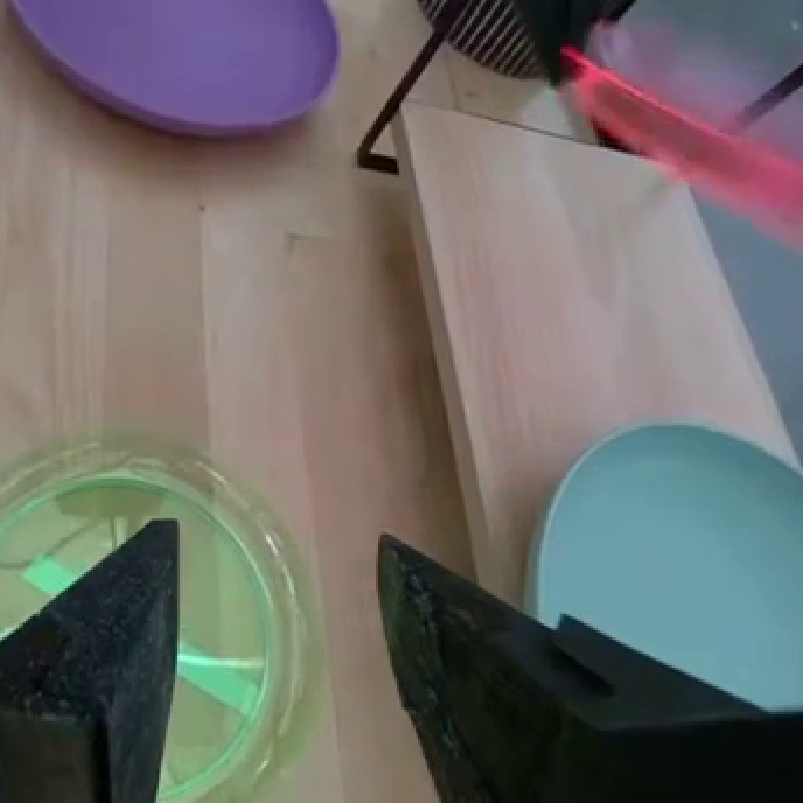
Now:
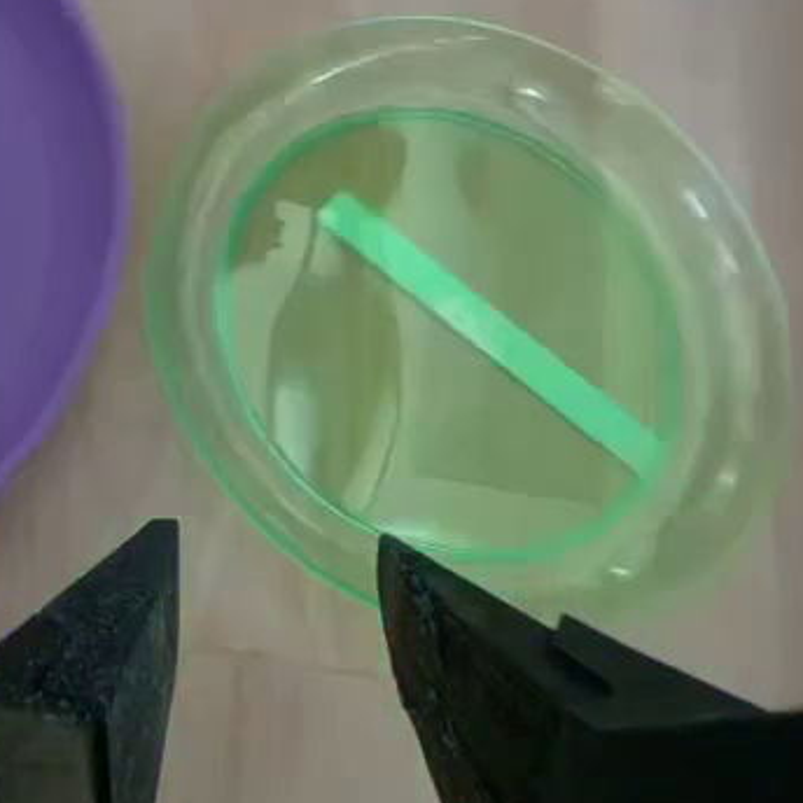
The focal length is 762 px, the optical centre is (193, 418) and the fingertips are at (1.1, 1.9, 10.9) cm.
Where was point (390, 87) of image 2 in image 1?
[65, 474]
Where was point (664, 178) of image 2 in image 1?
[253, 525]
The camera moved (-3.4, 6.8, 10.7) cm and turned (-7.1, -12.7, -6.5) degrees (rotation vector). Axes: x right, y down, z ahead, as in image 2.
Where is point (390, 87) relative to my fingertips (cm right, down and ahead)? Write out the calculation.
Match in image 1: (65, 474)
Lens distortion: small
Corrected for the turn = (65, 474) rotated by (7.1, 12.7, 6.5) degrees = (235, 374)
Disparity in y = 374 - 87 = 287 px
Pixels from centre = 374 - 418 = -44 px
Depth = (focal length × move down - pixels from centre × move ahead) / disparity = (762 × 6.8 - (-44) × 10.7) / 287 = (5181.6 - (-470.8)) / 287 = 5652.4 / 287 = 19.7 cm
Right of the camera = (x - centre x) × depth / focal length = (390 - 193) × 19.7 / 762 = 5.1 cm
Down from the camera = (y - centre y) × depth / focal length = (87 - 418) × 19.7 / 762 = -8.6 cm
From the fingertips = (right, down, depth) - fingertips = (5.1, -8.6, 19.7) - (1.1, 1.9, 10.9) = (4.0, -10.5, 8.8) cm
Would closing now pinch that exact spot? no
